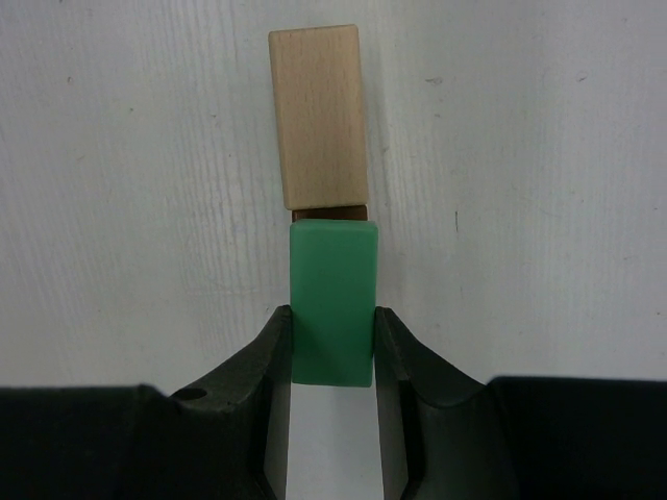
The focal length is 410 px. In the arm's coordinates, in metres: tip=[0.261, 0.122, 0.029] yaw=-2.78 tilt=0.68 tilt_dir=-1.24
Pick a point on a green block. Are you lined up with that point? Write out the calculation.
Green block: pixel (331, 252)
Going straight down, the gripper lands at: (338, 305)
Offset right in the picture ≈ -0.002 m
Offset up in the picture ≈ 0.021 m
Picture right, in the arm's axes = (cos(yaw), sin(yaw)) = (cos(-2.78), sin(-2.78)) = (-0.935, -0.354)
Picture up, in the arm's axes = (-sin(yaw), cos(yaw)) = (0.354, -0.935)
Move = offset right × picture right + offset up × picture up = -0.002 × (-0.935, -0.354) + 0.021 × (0.354, -0.935) = (0.009, -0.019) m
Goal = tip + move = (0.261, 0.122) + (0.009, -0.019) = (0.270, 0.103) m
Distance to move = √(0.009² + (-0.019)²) = 0.021 m
Lined up (within 0.02 m)? 0.021 ≥ 0.02, so no
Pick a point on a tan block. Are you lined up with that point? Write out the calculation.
Tan block: pixel (316, 63)
Going straight down, the gripper lands at: (338, 305)
Offset right in the picture ≈ -0.007 m
Offset up in the picture ≈ 0.082 m
Picture right, in the arm's axes = (cos(yaw), sin(yaw)) = (cos(-2.78), sin(-2.78)) = (-0.935, -0.354)
Picture up, in the arm's axes = (-sin(yaw), cos(yaw)) = (0.354, -0.935)
Move = offset right × picture right + offset up × picture up = -0.007 × (-0.935, -0.354) + 0.082 × (0.354, -0.935) = (0.036, -0.074) m
Goal = tip + move = (0.261, 0.122) + (0.036, -0.074) = (0.297, 0.048) m
Distance to move = √(0.036² + (-0.074)²) = 0.082 m
Lined up (within 0.02 m)? 0.082 ≥ 0.02, so no
